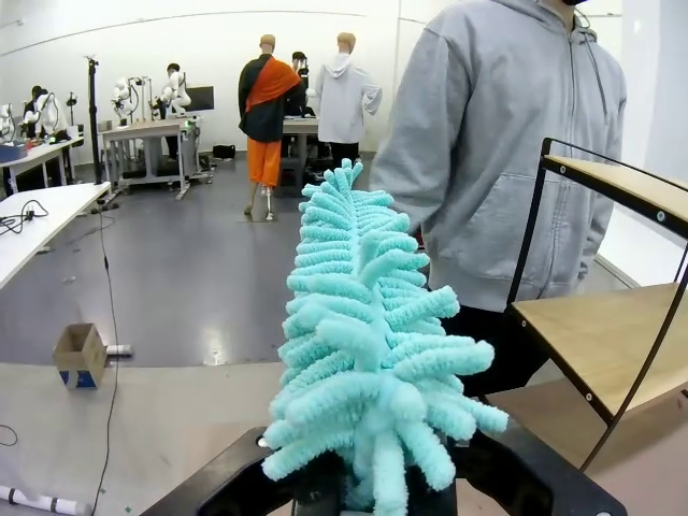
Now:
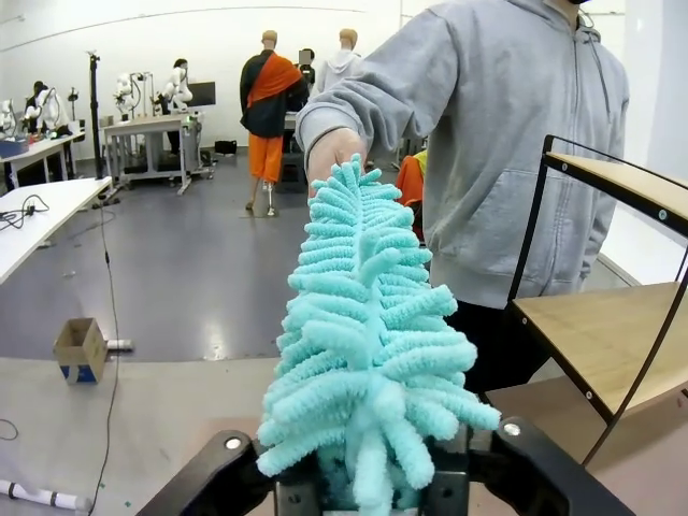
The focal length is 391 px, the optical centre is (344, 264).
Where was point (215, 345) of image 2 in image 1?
[214, 350]
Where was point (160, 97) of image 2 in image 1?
[159, 101]
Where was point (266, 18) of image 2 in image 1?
[264, 22]
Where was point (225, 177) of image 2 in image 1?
[223, 182]
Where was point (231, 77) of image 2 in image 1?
[229, 82]
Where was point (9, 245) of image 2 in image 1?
[8, 250]
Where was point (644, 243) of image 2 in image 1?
[643, 244]
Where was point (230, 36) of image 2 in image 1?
[228, 40]
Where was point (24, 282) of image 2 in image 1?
[23, 287]
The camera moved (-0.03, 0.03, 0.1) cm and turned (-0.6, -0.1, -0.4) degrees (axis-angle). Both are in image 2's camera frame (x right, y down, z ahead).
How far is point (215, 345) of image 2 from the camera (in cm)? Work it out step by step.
Match in image 1: (214, 350)
Lens distortion: too large to triangulate
Depth by eye ≈ 195.5 cm
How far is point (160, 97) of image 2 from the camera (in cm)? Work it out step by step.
Match in image 1: (159, 101)
Lens distortion: too large to triangulate
Depth by eye ≈ 412.8 cm
